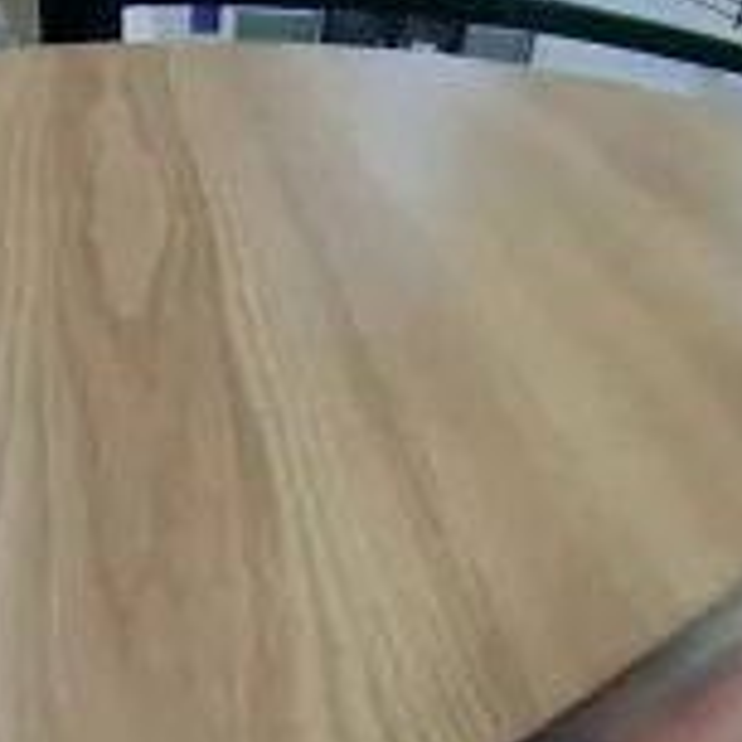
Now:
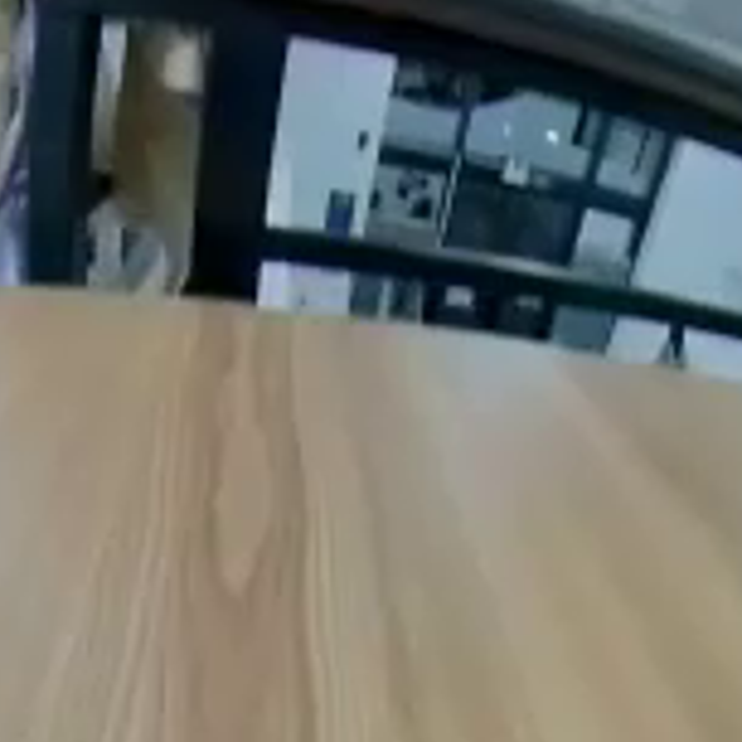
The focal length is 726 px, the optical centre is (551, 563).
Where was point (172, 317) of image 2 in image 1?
[23, 62]
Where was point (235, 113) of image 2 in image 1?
out of view
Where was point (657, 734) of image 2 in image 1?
[702, 433]
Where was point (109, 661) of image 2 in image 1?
out of view
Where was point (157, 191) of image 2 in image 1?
out of view
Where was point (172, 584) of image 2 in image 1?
[46, 319]
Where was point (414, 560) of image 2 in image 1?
[360, 261]
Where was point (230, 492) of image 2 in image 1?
[112, 214]
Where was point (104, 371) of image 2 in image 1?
out of view
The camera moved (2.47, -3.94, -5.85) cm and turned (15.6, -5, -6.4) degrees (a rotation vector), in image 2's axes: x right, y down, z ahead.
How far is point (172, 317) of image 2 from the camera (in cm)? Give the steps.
In image 1: (23, 62)
Lens distortion: too large to triangulate
Depth: about 44.3 cm
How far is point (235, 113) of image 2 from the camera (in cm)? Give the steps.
In image 1: out of view, so can't triangulate
Depth: about 49.7 cm
